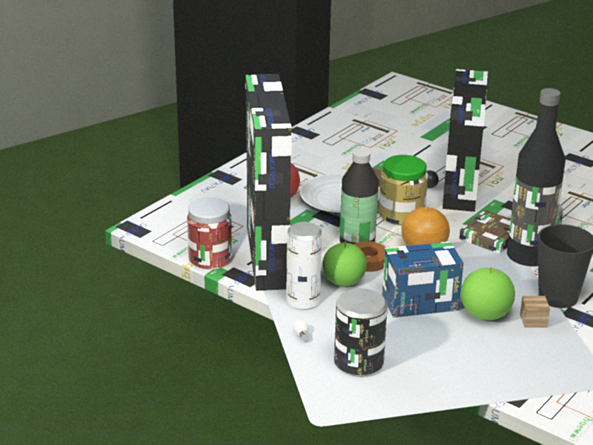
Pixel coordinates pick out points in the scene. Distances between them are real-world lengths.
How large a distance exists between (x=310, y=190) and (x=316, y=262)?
37.2cm

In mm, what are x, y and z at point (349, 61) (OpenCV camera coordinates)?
(217, -657, 4956)

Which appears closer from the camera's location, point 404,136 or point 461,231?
point 461,231

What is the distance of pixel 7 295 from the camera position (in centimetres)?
345.1

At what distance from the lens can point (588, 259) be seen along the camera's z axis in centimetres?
187.7

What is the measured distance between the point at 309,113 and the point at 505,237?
1.619 metres

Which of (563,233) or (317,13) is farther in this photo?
(317,13)

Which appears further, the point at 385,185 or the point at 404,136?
the point at 404,136

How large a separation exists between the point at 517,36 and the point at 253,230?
352.4 centimetres

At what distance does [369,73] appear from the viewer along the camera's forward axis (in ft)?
15.926

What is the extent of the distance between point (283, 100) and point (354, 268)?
0.289 m

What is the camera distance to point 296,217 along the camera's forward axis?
7.077 ft

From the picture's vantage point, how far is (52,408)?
302.1 centimetres

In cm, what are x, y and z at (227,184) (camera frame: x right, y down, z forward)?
(-12.8, -7.1, 226.0)

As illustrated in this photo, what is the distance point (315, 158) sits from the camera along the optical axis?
2.356 m

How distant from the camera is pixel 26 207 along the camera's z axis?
153.07 inches

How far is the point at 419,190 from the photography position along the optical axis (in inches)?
82.90
